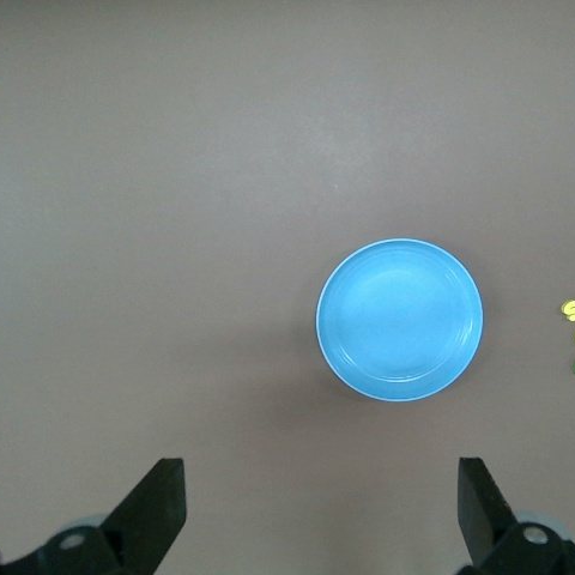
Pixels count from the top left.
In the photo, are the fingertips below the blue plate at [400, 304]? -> Yes.
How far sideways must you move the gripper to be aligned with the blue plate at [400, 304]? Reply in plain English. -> 6.8 cm to the right, approximately.
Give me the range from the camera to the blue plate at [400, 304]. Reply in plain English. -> Approximately 56.6 cm.
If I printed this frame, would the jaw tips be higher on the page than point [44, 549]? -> Yes.
